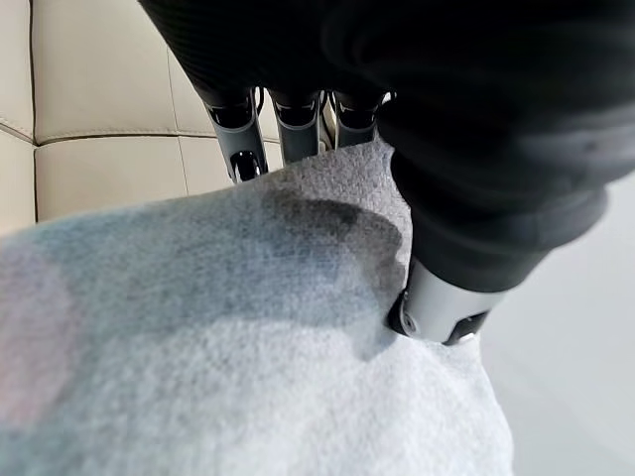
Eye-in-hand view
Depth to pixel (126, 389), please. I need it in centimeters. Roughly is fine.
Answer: 7 centimeters.
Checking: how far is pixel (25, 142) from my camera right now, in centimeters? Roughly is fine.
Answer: 46 centimeters.
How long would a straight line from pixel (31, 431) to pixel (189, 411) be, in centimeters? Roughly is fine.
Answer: 3 centimeters.
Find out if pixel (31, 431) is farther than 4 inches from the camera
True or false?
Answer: False.
